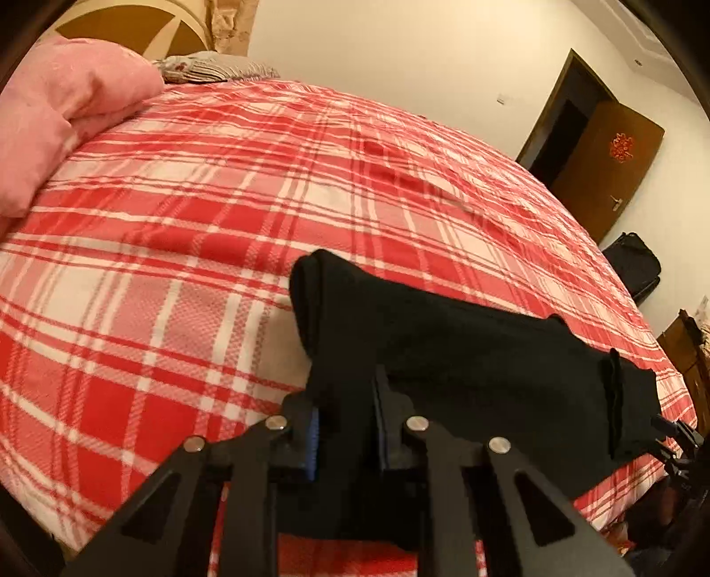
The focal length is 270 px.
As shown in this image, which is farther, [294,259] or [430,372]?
[294,259]

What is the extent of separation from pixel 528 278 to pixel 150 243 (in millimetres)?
381

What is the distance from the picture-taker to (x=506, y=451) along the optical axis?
0.064m

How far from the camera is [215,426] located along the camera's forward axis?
106 mm

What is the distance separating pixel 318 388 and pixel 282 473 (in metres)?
0.041

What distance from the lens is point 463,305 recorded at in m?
0.178

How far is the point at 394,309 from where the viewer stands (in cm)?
14.6

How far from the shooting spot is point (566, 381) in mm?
167

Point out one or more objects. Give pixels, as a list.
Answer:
- brown door (603,168)
- black bag (634,266)

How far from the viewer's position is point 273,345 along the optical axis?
0.446ft

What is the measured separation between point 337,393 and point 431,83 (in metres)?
2.387

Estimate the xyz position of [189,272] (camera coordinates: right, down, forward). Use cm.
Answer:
(-9.5, -1.8, 14.4)

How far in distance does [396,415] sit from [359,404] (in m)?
0.019

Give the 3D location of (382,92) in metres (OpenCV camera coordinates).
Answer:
(0.280, -1.640, 1.633)

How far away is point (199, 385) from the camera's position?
11.3cm

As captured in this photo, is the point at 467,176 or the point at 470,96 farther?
the point at 470,96

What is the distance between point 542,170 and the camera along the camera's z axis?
3094 mm

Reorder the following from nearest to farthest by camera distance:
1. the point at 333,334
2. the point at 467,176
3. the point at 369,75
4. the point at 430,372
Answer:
the point at 333,334 → the point at 430,372 → the point at 467,176 → the point at 369,75
